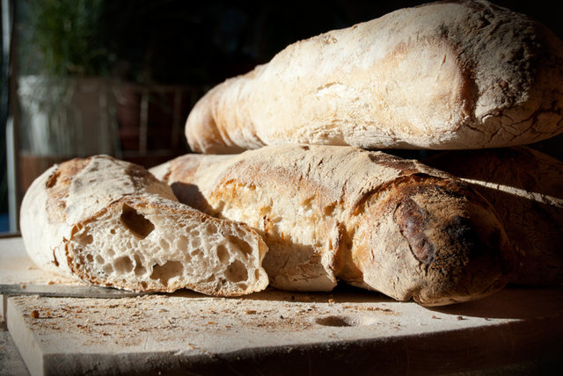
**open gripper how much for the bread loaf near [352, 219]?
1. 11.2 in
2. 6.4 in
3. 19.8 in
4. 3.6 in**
4

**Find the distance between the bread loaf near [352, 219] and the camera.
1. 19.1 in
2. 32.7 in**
1

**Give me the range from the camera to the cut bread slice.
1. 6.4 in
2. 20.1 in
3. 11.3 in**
2

